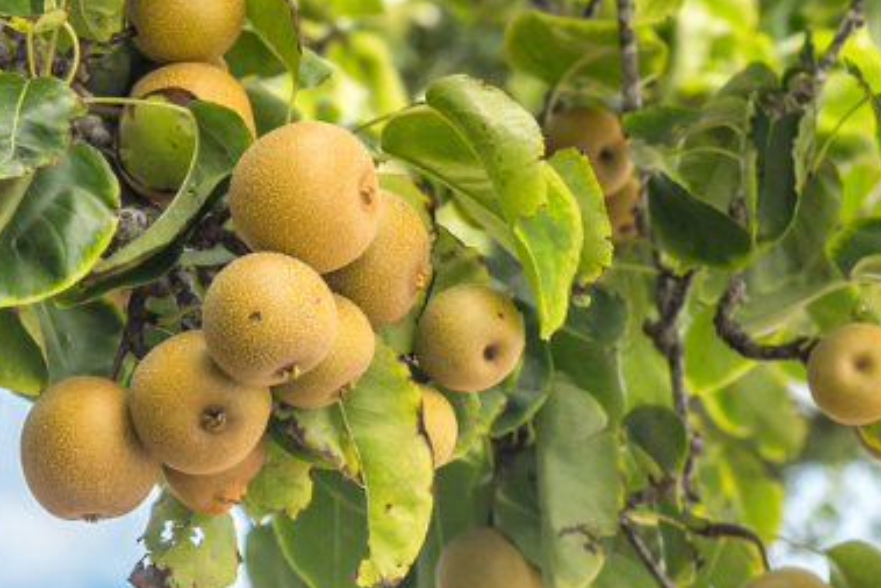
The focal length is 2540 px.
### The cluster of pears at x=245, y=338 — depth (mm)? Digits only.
912

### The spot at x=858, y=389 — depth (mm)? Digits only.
1169

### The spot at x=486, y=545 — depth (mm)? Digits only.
1161

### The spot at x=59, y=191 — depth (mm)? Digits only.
938

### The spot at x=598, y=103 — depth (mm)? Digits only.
1309

